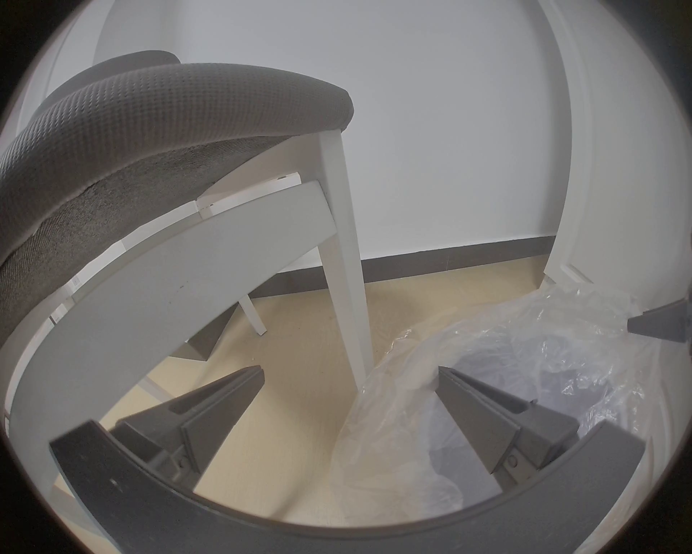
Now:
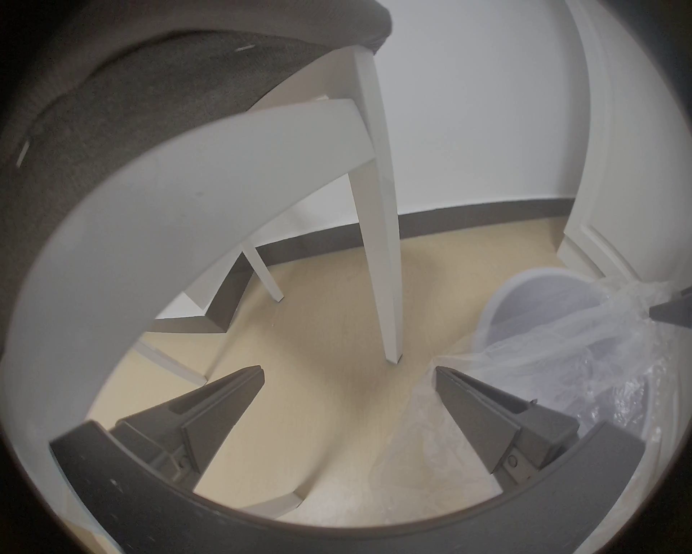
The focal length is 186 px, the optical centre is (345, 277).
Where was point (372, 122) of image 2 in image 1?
[333, 200]
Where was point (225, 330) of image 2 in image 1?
[206, 359]
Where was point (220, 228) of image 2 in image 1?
[194, 311]
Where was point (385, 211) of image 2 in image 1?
[348, 276]
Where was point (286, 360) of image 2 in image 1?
[263, 395]
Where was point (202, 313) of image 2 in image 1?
[187, 340]
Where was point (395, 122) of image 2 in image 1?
[382, 170]
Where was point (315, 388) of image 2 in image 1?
[290, 424]
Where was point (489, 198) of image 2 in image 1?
[471, 241]
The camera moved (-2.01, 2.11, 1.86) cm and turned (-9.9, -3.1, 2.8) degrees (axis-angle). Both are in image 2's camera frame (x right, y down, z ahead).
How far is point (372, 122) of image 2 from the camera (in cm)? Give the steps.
In image 1: (333, 200)
Lens distortion: too large to triangulate
Depth ≈ 8.9 cm
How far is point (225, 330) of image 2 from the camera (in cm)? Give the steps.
In image 1: (206, 359)
Lens distortion: too large to triangulate
Depth ≈ 49.5 cm
